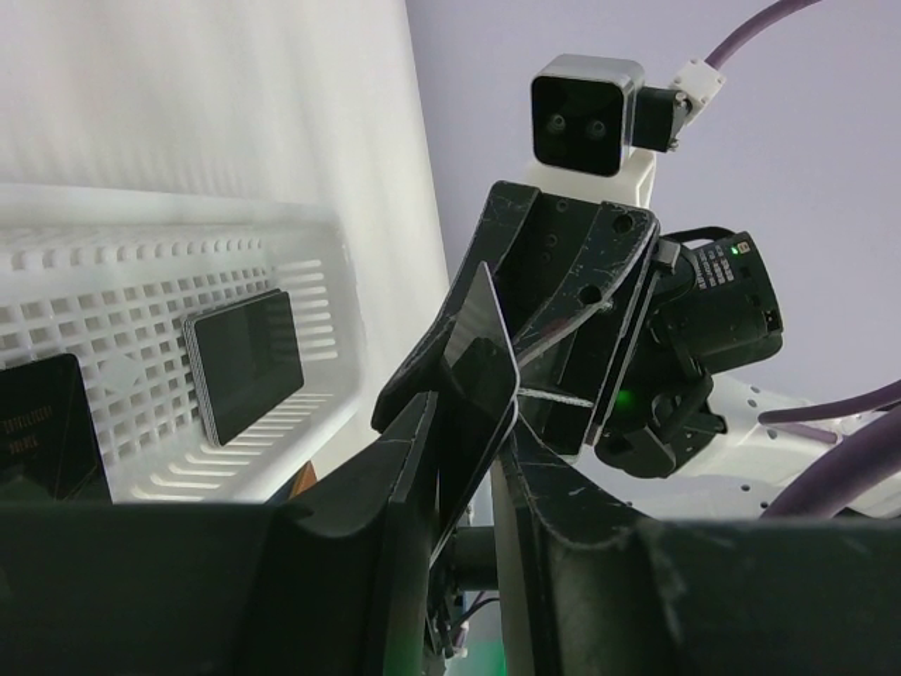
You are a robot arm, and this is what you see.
Input: If the white basket near (104, 268) were slid straight up to the top edge of the photo, would it still be in the left half?
Output: yes
Input: Is it false that the black card near (51, 461) sits left of the photo's centre?
Output: no
Input: Someone who gets it right says the black card near (51, 461) is on which side of the gripper in the camera view, right or left?
Output: left
Input: Where should a highlight box go to cover the white basket near (104, 268), right or left?
Output: left
